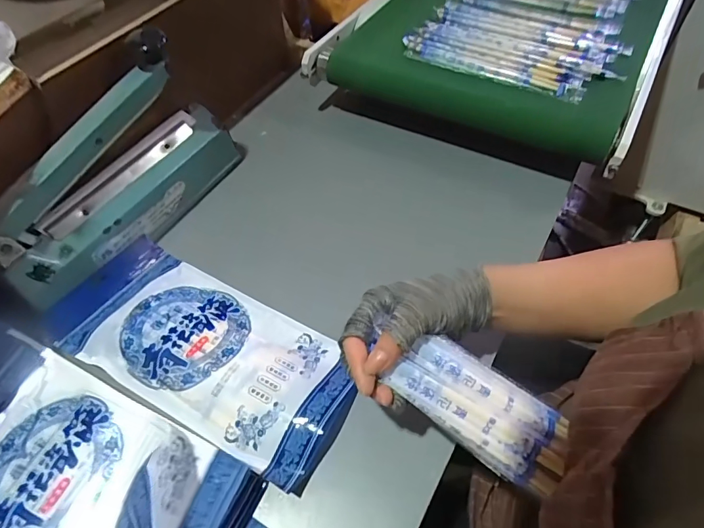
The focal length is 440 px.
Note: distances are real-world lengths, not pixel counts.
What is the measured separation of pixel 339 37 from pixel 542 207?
1.252ft

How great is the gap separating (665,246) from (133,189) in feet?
1.744

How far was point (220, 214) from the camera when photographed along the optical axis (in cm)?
70.9

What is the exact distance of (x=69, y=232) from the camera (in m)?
0.458

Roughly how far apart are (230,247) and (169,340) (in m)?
0.338

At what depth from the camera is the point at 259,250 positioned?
76.0 cm

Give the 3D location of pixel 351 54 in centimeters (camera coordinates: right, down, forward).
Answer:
(-0.1, -29.6, 61.1)

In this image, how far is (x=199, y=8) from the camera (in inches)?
23.41

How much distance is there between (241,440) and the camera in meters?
0.380

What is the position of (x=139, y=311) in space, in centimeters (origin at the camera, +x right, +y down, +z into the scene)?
(-21.8, 4.9, 45.3)

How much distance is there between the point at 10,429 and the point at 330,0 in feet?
2.399

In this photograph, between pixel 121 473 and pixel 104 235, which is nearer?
pixel 121 473

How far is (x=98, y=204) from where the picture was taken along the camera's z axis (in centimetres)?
47.3

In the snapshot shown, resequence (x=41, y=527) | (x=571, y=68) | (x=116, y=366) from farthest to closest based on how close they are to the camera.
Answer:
(x=571, y=68) → (x=116, y=366) → (x=41, y=527)

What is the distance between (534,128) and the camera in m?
0.569

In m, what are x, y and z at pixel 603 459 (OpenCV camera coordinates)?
(0.132, 0.102, 0.226)

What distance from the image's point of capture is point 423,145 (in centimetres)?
60.8

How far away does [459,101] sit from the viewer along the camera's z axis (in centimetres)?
55.7

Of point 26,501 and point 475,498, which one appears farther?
point 475,498

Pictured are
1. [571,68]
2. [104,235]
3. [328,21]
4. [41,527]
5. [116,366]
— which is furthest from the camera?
[328,21]

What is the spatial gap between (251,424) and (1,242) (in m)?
0.284

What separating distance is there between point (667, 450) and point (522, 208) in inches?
17.34

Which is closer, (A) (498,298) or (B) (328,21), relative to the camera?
(A) (498,298)
